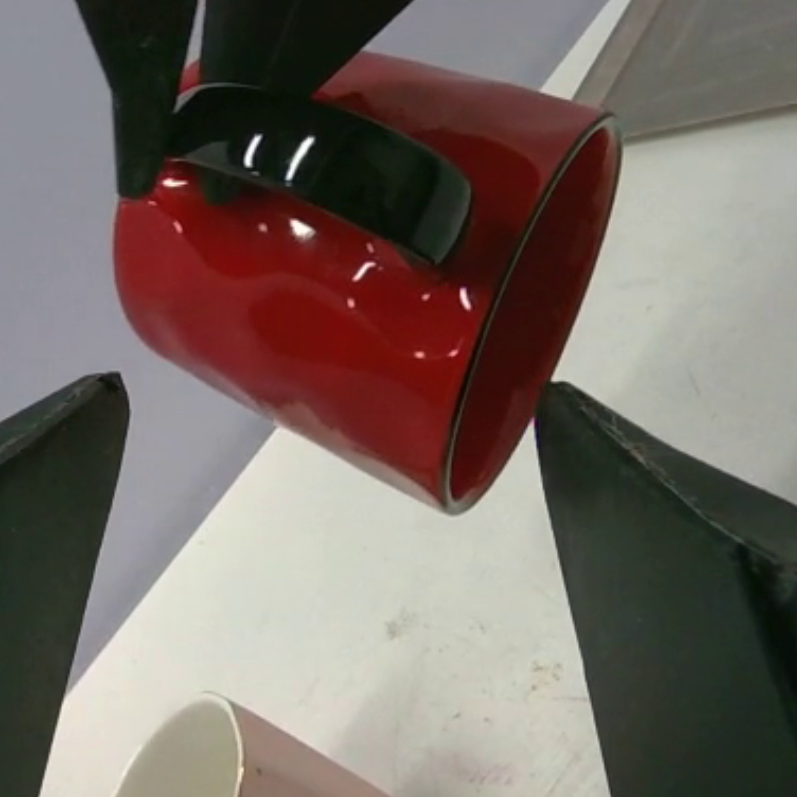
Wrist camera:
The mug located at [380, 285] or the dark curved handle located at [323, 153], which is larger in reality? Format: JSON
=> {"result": "mug"}
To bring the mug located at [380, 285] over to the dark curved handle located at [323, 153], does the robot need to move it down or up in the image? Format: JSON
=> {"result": "up"}
